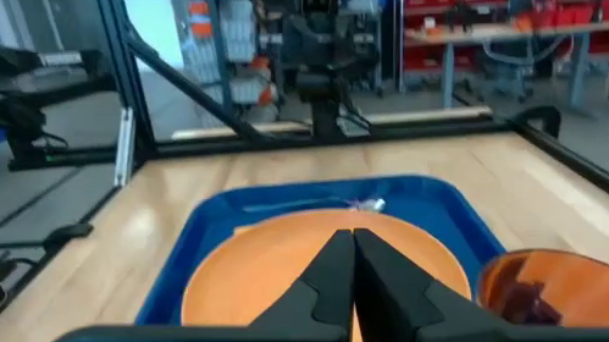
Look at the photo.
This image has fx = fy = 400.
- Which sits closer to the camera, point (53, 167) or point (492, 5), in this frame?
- point (53, 167)
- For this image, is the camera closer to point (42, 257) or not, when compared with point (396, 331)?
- no
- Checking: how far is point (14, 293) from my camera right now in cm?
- 40.6 centimetres
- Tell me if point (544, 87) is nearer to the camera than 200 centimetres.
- no
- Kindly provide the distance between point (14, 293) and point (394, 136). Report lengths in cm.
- 61.5 centimetres
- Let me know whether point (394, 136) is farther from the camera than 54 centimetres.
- yes
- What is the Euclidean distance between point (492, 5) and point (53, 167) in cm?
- 338.5 centimetres
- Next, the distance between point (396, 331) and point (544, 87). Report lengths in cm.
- 448.8 centimetres
